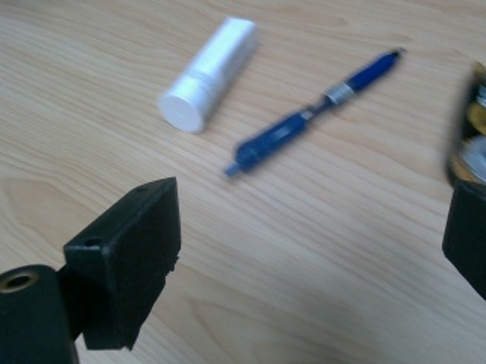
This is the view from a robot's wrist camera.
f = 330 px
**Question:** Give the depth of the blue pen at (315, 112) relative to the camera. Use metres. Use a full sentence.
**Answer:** From where the picture was taken, the blue pen at (315, 112) is about 0.186 metres away.

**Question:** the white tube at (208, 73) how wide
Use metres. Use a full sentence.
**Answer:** The real-world width of the white tube at (208, 73) is close to 0.026 metres.

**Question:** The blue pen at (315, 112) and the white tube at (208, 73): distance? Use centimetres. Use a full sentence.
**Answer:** The 3D distance between the blue pen at (315, 112) and the white tube at (208, 73) comes to 6.4 centimetres.

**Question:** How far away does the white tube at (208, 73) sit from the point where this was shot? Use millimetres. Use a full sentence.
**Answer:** The white tube at (208, 73) lies at roughly 187 millimetres from the camera.

